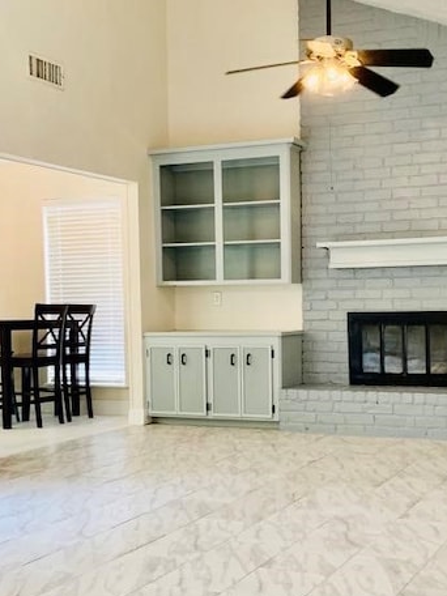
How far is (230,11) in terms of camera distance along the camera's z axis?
25.4 feet

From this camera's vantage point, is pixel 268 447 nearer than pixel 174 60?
Yes

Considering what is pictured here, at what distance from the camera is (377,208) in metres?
7.10

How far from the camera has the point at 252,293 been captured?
773cm

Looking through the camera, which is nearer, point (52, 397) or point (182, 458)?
point (182, 458)

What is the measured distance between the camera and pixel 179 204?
25.9 ft

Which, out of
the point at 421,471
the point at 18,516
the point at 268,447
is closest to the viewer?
the point at 18,516

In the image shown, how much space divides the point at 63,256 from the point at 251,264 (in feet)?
7.90

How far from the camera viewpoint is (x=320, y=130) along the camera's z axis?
7.34 metres

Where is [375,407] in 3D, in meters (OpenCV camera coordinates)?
(1.20, 0.86, 6.48)

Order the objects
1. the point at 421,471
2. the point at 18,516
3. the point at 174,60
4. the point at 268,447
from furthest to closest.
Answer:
the point at 174,60 > the point at 268,447 > the point at 421,471 > the point at 18,516

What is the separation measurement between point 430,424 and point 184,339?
2.26 m

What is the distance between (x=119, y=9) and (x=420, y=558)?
18.1 feet

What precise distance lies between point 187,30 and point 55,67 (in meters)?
1.85

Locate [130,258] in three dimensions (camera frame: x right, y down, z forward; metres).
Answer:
(-0.84, -0.35, 7.71)

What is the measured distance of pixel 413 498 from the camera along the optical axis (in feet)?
14.5

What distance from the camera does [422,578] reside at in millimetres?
3160

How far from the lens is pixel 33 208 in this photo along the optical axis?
9209mm

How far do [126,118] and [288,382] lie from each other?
2665 mm

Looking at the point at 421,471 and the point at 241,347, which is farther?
the point at 241,347

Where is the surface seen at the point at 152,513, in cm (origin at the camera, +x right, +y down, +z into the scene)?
(-37, 111, 432)

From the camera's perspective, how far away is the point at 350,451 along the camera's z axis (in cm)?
590

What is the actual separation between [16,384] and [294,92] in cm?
494
